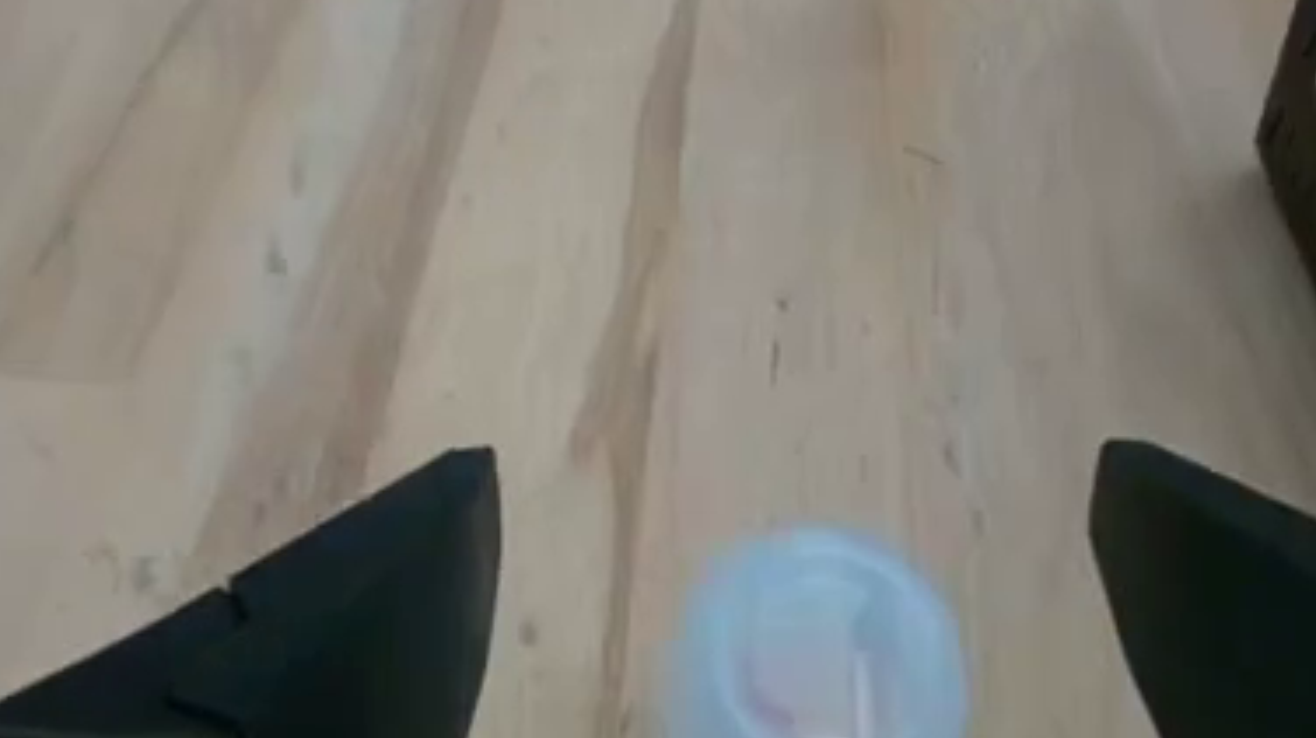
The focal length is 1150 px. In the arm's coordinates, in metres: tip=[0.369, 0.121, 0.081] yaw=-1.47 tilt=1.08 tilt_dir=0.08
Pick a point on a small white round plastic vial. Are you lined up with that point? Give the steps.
Small white round plastic vial: pixel (813, 697)
Where the gripper would land if it went straight down: (773, 607)
Gap right in the picture ≈ 0.004 m
Gap up in the picture ≈ -0.009 m
Picture right, in the arm's axes = (cos(yaw), sin(yaw)) = (cos(-1.47), sin(-1.47)) = (0.101, -0.995)
Picture up, in the arm's axes = (-sin(yaw), cos(yaw)) = (0.995, 0.101)
Move = gap right × picture right + gap up × picture up = 0.004 × (0.101, -0.995) + (-0.009) × (0.995, 0.101) = (-0.009, -0.005) m
New position = tip + move = (0.369, 0.121) + (-0.009, -0.005) = (0.360, 0.116) m
Length of the move = √((-0.009)² + (-0.005)²) = 0.010 m
Lined up (within 0.02 m)? 0.010 < 0.02, so yes
